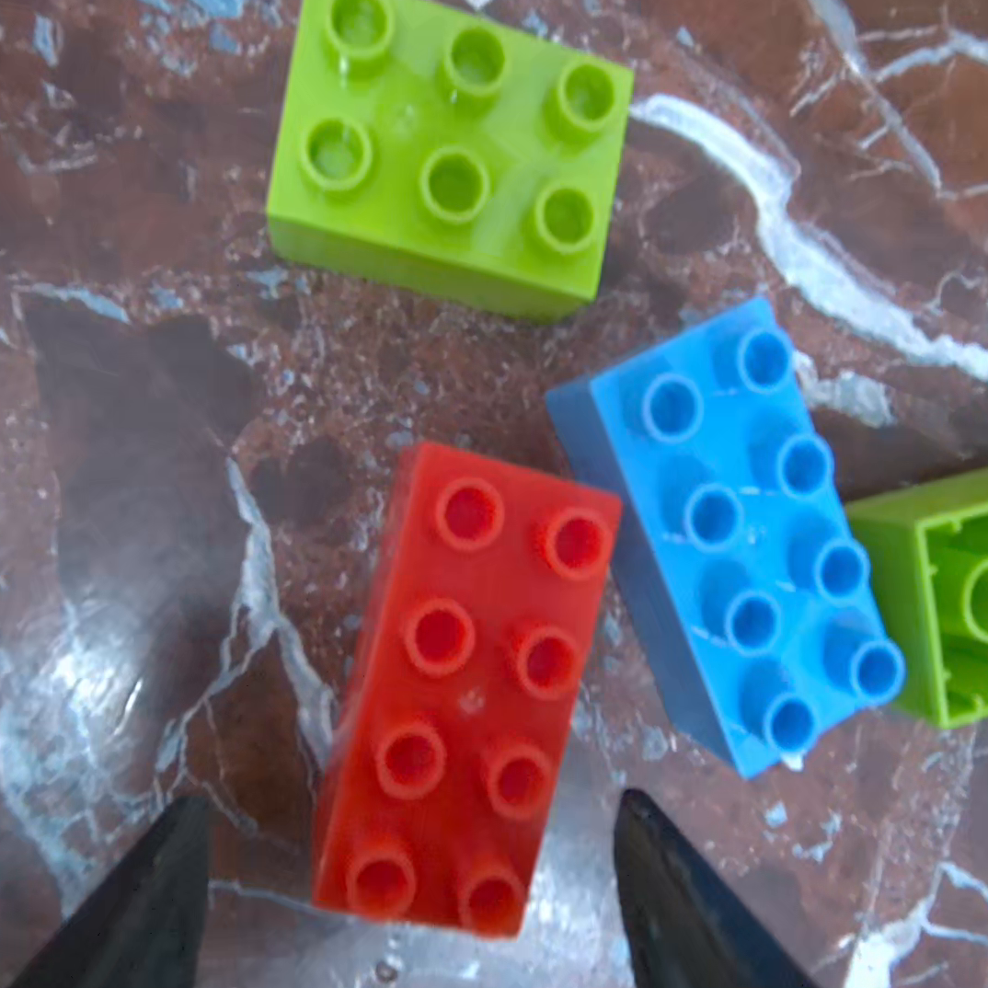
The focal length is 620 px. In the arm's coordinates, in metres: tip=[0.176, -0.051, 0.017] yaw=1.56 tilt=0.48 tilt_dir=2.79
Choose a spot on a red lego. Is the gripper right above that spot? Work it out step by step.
Red lego: pixel (466, 692)
Going straight down, the gripper lands at: (404, 834)
Offset right in the image ≈ 0.008 m
Offset up in the image ≈ 0.023 m
Image right, in the arm's axes = (cos(yaw), sin(yaw)) = (cos(1.56), sin(1.56)) = (0.011, 1.000)
Image up, in the arm's axes = (-sin(yaw), cos(yaw)) = (-1.000, 0.011)
Move = offset right × image right + offset up × image up = 0.008 × (0.011, 1.000) + 0.023 × (-1.000, 0.011) = (-0.023, 0.008) m
Target = tip + move = (0.176, -0.051) + (-0.023, 0.008) = (0.153, -0.043) m
Distance to move = √((-0.023)² + 0.008²) = 0.024 m
Lined up (within 0.02 m)? 0.024 ≥ 0.02, so no
